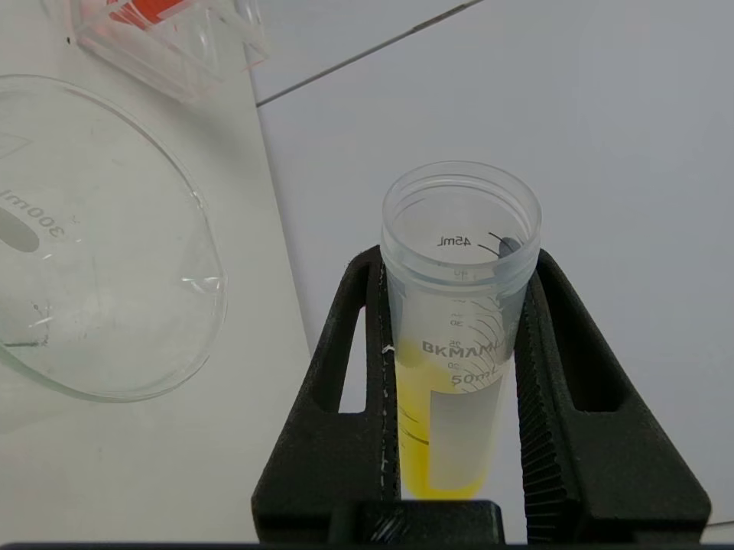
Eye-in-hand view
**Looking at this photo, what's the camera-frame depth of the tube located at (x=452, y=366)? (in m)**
0.113

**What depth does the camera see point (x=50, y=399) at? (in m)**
0.206

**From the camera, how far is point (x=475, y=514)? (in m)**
0.062

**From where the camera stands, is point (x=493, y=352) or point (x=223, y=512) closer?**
point (x=493, y=352)

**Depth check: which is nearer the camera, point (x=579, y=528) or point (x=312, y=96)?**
point (x=579, y=528)

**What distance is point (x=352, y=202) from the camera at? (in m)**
0.408

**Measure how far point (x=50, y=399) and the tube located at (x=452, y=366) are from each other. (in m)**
0.174

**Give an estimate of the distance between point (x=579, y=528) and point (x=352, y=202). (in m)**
0.357

